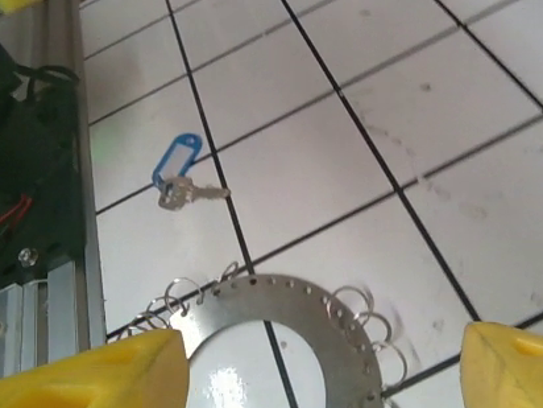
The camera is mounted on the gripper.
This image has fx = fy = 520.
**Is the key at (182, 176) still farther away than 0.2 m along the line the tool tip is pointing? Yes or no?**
Yes.

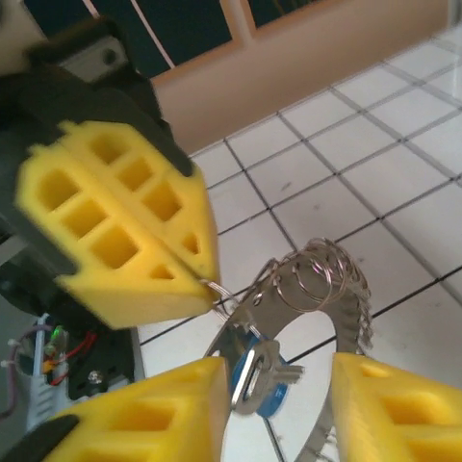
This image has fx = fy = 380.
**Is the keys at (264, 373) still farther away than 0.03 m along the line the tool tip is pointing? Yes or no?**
No.

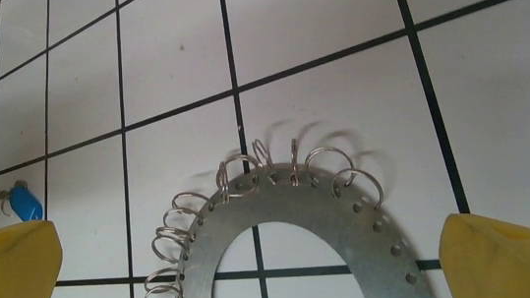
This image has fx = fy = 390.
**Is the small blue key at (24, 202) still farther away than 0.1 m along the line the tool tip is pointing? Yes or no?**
Yes.

